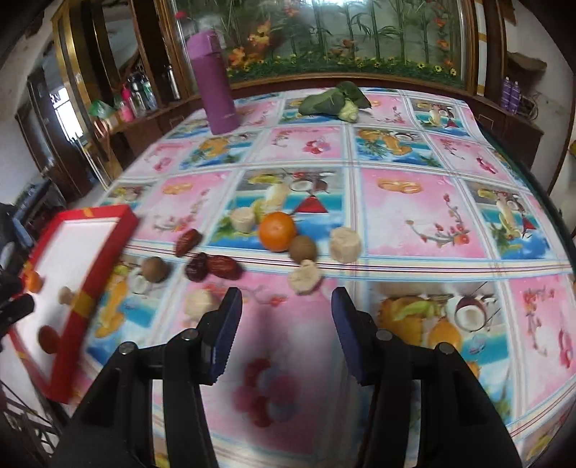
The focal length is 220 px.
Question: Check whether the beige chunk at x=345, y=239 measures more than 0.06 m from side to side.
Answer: no

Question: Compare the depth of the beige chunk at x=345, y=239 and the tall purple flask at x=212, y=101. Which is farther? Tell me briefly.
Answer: Farther: the tall purple flask

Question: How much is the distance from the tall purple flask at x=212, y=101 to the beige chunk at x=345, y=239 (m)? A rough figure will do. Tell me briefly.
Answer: About 0.38 m apart.

